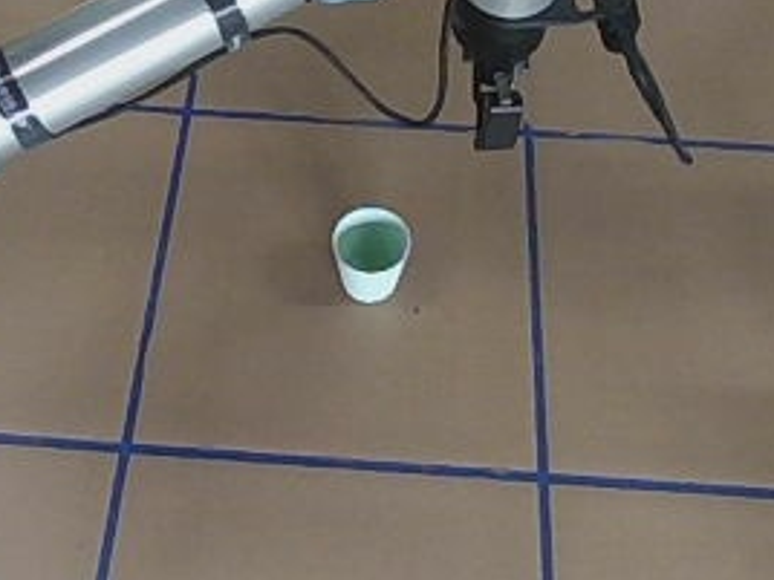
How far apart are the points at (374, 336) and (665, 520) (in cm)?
32.3
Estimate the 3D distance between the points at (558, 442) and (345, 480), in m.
0.21
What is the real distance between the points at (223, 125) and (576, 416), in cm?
50.7
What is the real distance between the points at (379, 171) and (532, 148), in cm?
17.9
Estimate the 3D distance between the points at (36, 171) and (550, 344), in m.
0.59
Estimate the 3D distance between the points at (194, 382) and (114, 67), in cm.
41.8
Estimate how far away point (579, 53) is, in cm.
130.4
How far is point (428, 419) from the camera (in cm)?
103.8
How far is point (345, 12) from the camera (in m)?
1.34
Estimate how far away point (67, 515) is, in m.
0.99
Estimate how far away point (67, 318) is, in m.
1.10
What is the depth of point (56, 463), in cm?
101.4
